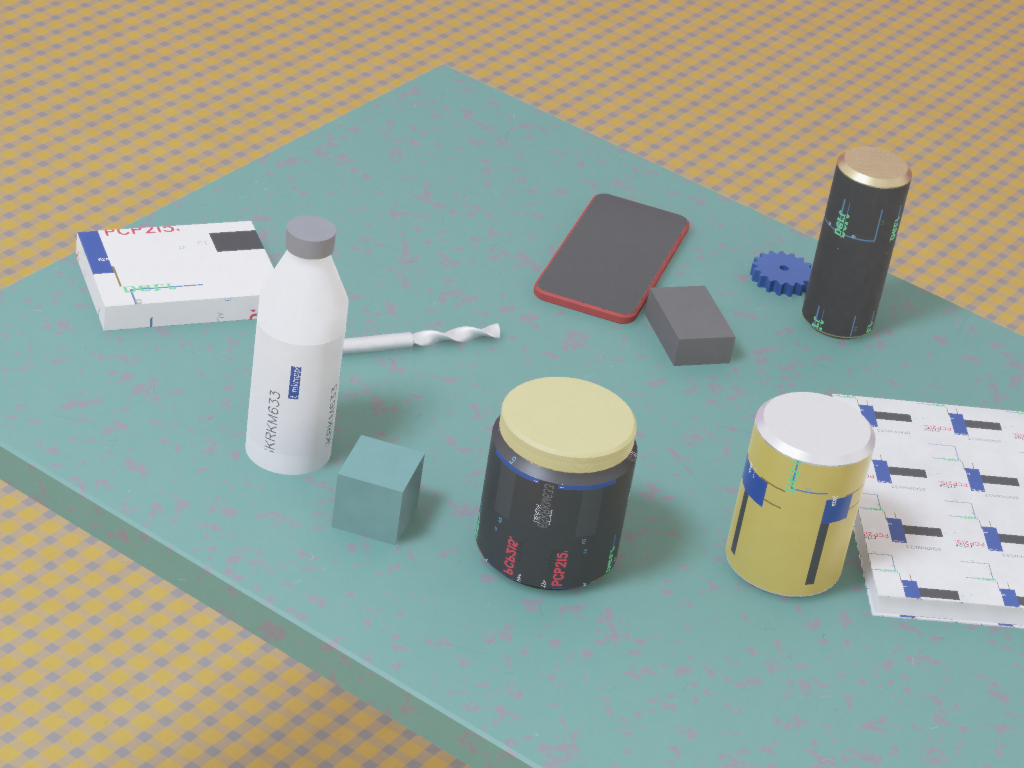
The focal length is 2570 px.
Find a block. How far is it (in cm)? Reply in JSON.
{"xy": [689, 325], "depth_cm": 179.7}
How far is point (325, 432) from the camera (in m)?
1.627
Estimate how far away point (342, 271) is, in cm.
183.6
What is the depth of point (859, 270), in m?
1.814
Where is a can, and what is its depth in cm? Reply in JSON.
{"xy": [799, 494], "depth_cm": 154.9}
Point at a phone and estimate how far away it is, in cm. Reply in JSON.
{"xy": [612, 258], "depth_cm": 188.5}
